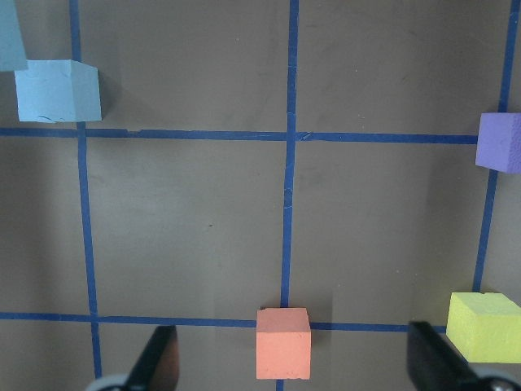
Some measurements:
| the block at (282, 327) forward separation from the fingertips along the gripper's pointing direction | 25 cm |
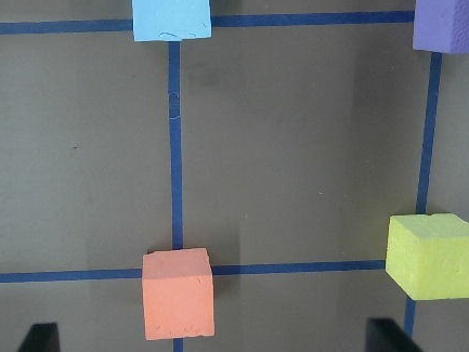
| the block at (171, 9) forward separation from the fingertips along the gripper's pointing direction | 24 cm |
